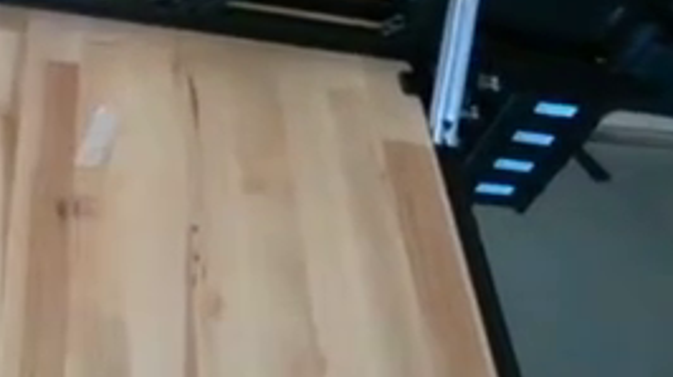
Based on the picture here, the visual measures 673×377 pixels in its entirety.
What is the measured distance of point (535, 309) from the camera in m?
1.806

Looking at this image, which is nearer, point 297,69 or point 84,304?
point 84,304

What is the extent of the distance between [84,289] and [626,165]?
6.344ft

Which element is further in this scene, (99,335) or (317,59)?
(317,59)

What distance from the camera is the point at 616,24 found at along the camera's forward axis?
2.989ft

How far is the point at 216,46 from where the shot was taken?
758 mm

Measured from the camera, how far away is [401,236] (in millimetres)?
680

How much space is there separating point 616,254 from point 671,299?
160 millimetres

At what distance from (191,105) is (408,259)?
0.223m

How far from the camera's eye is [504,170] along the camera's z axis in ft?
3.154

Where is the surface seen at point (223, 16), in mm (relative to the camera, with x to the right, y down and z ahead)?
(-105, -155, 765)

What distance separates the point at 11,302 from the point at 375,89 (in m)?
0.403

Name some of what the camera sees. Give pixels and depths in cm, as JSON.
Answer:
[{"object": "small scrap", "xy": [97, 140], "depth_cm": 64.0}]

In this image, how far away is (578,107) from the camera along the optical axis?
0.910 m

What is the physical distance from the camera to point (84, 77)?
0.680 metres

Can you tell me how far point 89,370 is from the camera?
51.0cm

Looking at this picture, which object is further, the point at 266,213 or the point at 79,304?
the point at 266,213

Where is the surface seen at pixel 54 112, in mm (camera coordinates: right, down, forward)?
(-225, -61, 643)
